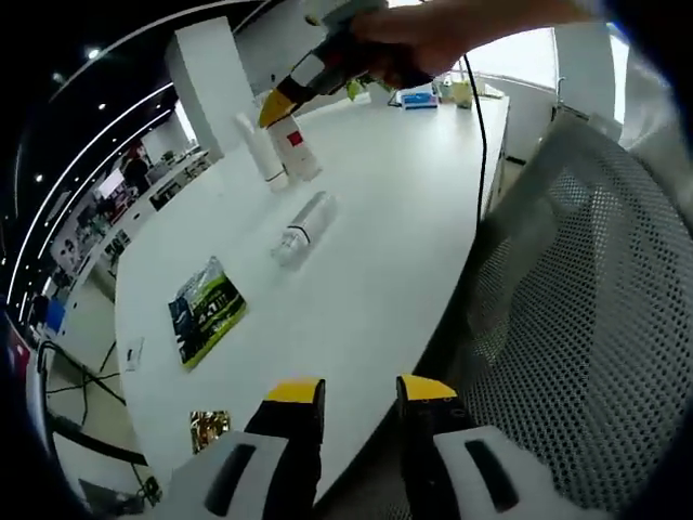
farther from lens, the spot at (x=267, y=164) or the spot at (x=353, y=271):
spot at (x=267, y=164)
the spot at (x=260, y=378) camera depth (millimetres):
174
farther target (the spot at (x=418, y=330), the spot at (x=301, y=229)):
spot at (x=301, y=229)
